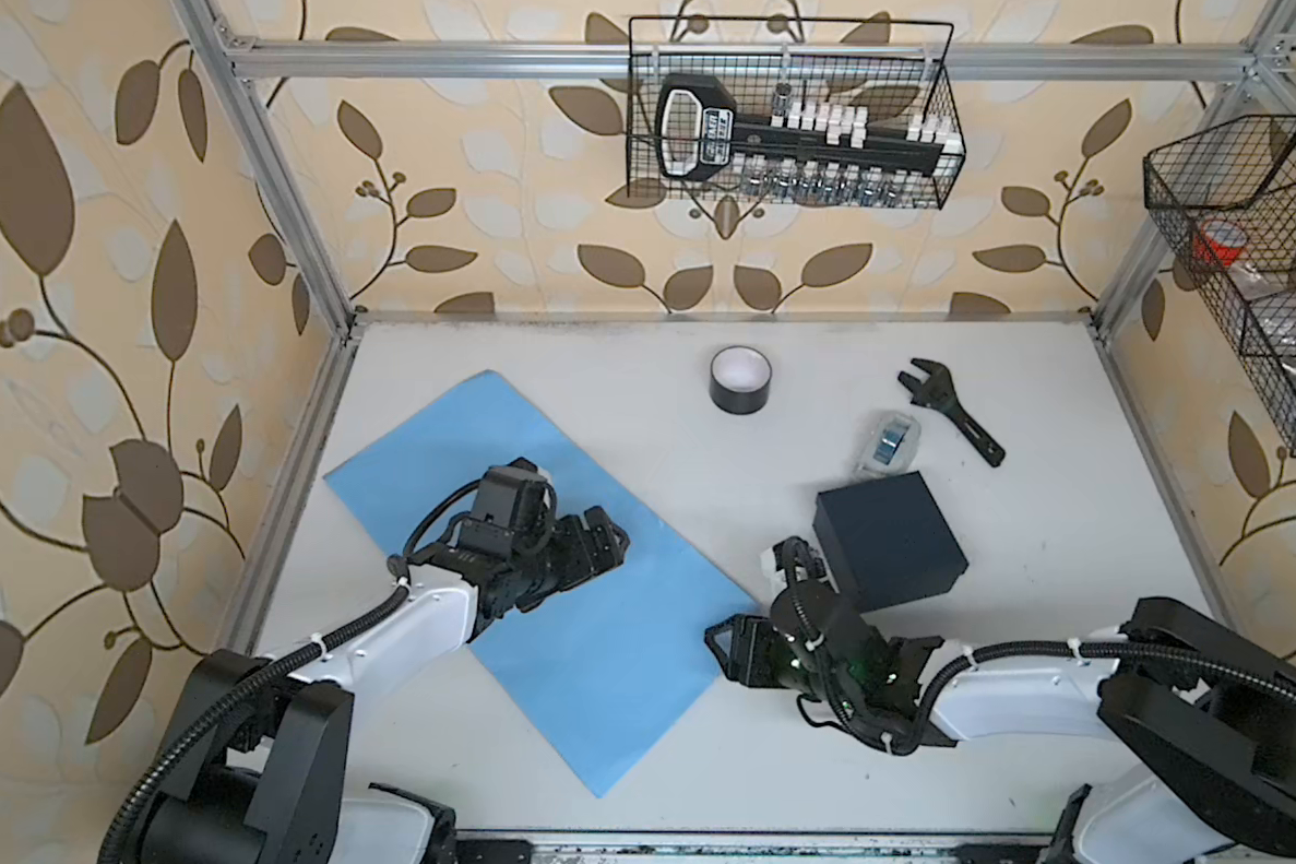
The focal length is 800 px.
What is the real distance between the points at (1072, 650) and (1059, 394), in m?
0.707
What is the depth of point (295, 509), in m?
1.048
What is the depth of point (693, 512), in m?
1.010
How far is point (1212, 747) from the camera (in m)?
0.449
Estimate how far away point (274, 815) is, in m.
0.426
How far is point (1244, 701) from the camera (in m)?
0.476
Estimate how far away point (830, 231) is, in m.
1.142
